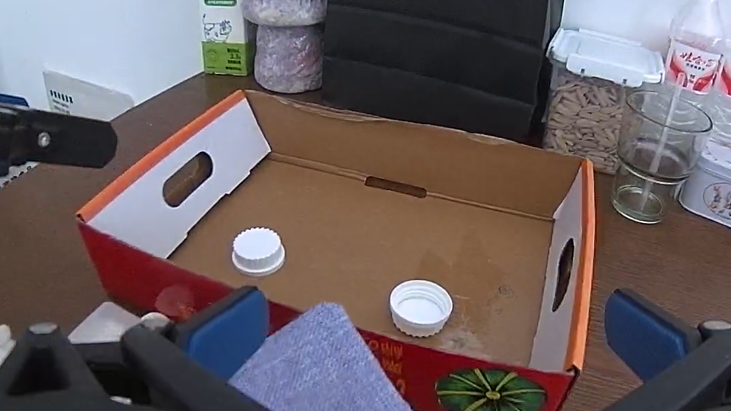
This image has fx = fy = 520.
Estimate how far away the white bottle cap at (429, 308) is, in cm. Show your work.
Physical size ≈ 4.3 cm
Edges: (390, 308), (452, 308)
Apparent size = 452 - 390 = 62 px
Distance = focal length · physical size / apparent size = 520 · 4.3 / 62 = 36.1 cm
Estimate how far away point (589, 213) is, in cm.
35.7
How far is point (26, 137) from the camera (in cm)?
14.1
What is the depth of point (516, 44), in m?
0.514
